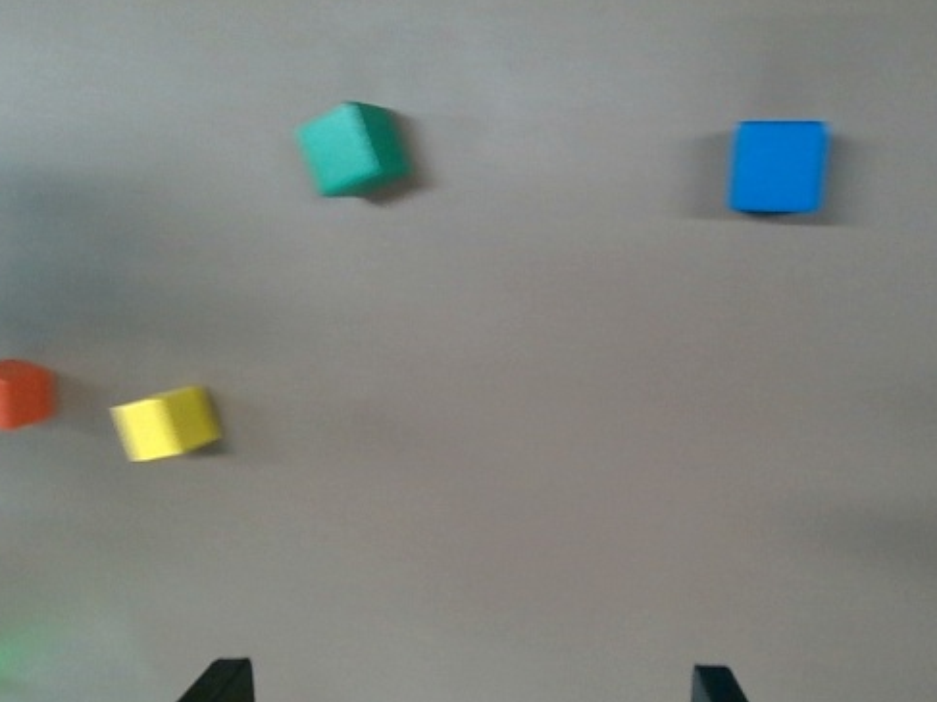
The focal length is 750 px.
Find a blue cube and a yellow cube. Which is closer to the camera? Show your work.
Blue cube: at (780, 156), depth ≈ 41.8 cm
Yellow cube: at (164, 426), depth ≈ 62.1 cm
Comparison: 41.8 < 62.1
Closer: blue cube
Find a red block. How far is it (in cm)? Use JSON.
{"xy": [10, 393], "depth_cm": 67.8}
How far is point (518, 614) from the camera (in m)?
0.619
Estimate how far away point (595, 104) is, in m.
0.493
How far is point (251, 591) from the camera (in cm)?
70.6
